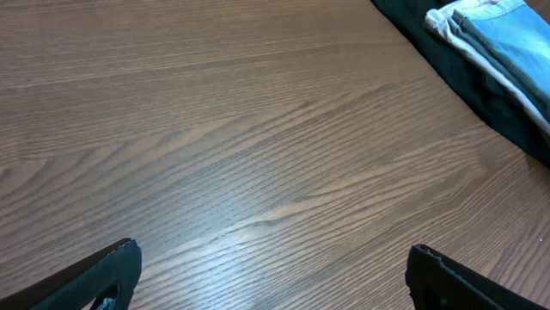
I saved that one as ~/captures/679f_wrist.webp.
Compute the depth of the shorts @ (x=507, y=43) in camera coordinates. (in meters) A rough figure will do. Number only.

0.52

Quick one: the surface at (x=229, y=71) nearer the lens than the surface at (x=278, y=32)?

yes

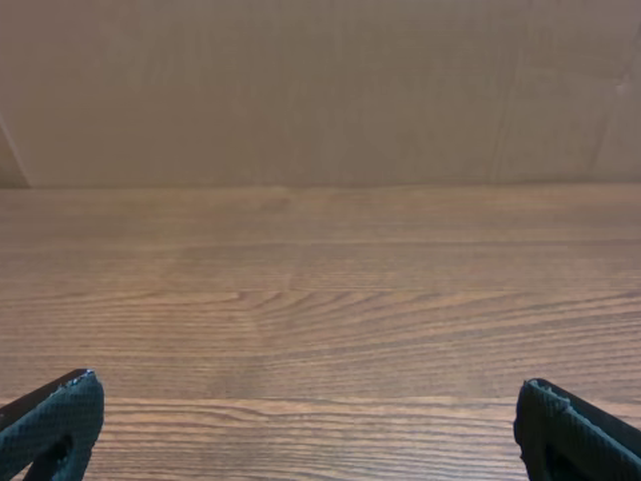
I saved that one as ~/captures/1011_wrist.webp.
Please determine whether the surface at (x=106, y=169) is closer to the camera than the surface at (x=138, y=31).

no

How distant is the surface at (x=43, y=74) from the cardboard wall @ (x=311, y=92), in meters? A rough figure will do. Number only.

0.34

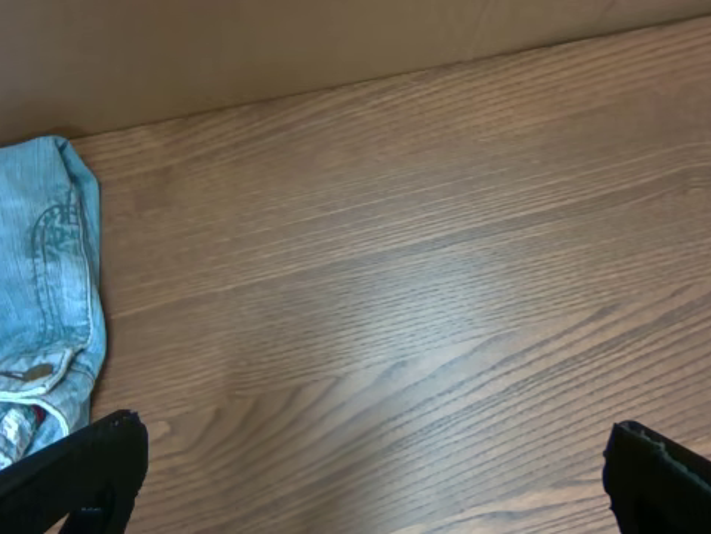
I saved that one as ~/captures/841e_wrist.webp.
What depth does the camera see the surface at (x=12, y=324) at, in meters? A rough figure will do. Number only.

0.35

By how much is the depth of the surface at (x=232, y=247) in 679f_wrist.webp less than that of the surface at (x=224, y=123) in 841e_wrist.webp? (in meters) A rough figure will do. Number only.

0.18

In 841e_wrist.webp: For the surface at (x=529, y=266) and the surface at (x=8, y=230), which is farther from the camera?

surface at (x=529, y=266)

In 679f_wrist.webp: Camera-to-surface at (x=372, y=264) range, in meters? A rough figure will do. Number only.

0.29

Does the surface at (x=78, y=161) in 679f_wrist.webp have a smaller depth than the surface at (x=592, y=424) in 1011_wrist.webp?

no

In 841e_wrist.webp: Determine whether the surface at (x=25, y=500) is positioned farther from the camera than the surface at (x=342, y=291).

no

